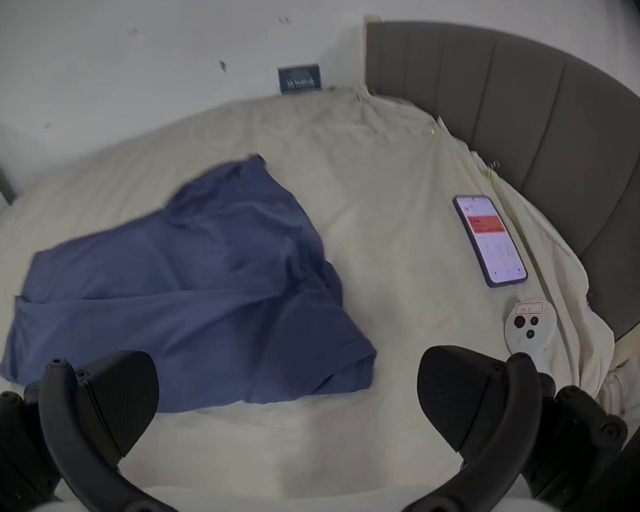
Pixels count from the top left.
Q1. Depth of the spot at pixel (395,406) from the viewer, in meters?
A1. 0.196 m

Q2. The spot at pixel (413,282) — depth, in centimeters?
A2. 27.4 cm

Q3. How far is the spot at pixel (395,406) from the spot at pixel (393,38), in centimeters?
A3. 87.8 cm

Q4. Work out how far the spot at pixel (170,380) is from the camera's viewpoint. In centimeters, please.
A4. 19.5 cm

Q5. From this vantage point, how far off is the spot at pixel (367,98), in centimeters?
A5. 62.3 cm

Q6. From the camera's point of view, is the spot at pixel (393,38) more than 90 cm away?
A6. no

